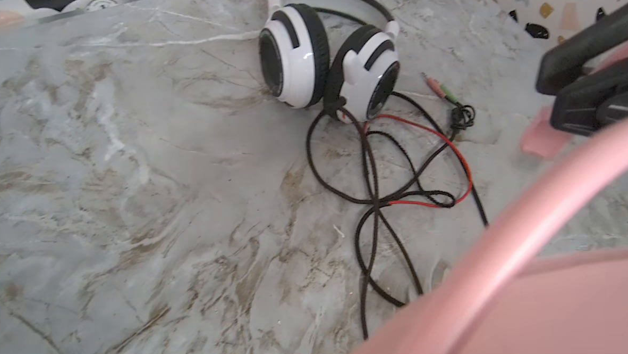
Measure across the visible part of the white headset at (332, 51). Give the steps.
Actual size ≈ 15.2 cm
Opposite edges: (260, 32), (399, 69)
Apparent size = sqrt((399 - 260)^2 + (69 - 32)^2) = 144 px
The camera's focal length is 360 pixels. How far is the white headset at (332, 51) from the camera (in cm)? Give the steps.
Depth = focal length * actual size / apparent size = 360 * 15.2 / 144 = 38.0 cm
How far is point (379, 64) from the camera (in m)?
0.376
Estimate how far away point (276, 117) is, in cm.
43.3
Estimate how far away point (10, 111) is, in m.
0.375
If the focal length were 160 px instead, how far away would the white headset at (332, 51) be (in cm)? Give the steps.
Depth = focal length * actual size / apparent size = 160 * 15.2 / 144 = 16.9 cm
